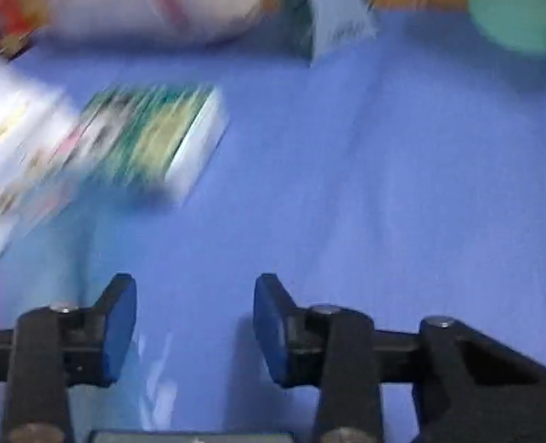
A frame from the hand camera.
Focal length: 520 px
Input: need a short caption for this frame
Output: Gripper over a blue cloth
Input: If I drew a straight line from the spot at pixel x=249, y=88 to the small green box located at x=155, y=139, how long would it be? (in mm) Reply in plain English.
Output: It comes to 68 millimeters.
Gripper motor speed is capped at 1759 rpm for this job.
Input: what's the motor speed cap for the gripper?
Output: 1759 rpm
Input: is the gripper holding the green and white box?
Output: No, it isn't.
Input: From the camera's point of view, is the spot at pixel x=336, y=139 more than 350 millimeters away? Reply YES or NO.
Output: NO
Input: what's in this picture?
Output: A blurry wrist-camera view of dark gripper fingers over a blue cloth, with a green and white box and other items toward the left and top edges.
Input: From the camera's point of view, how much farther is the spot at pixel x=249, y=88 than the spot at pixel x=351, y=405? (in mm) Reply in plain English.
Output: That's about 197 millimeters.
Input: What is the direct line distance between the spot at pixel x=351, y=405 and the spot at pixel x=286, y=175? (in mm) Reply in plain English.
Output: Close to 153 millimeters.
